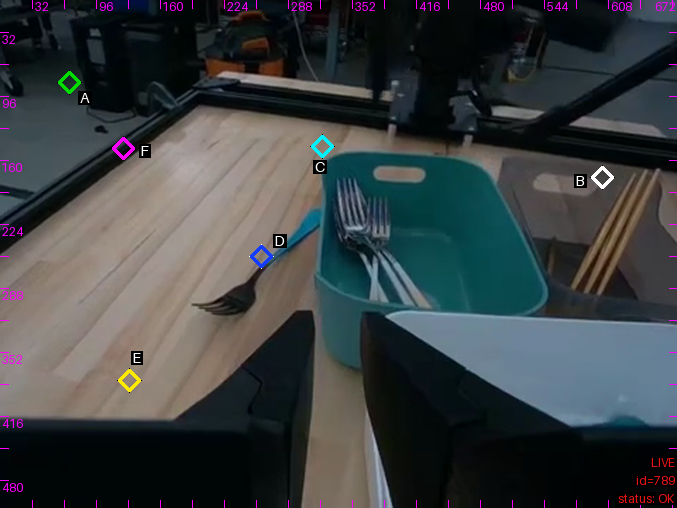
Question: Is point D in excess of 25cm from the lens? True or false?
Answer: True.

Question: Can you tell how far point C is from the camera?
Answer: ~63.0cm.

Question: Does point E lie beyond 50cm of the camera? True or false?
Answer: False.

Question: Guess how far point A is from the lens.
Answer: ~326.1cm.

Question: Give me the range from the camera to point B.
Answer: ~42.5cm.

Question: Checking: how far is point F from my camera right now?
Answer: ~55.5cm.

